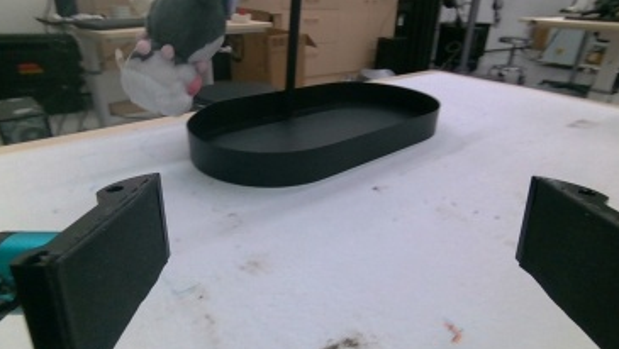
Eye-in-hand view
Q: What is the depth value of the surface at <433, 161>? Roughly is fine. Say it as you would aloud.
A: Thirty-five centimetres.
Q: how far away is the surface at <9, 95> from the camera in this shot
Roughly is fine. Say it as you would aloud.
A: Two hundred twenty-one centimetres.
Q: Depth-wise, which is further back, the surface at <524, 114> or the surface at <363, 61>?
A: The surface at <363, 61>.
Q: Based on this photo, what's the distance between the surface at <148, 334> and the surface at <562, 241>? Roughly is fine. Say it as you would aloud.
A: Sixteen centimetres.
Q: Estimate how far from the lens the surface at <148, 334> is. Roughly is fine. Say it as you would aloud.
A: Seventeen centimetres.
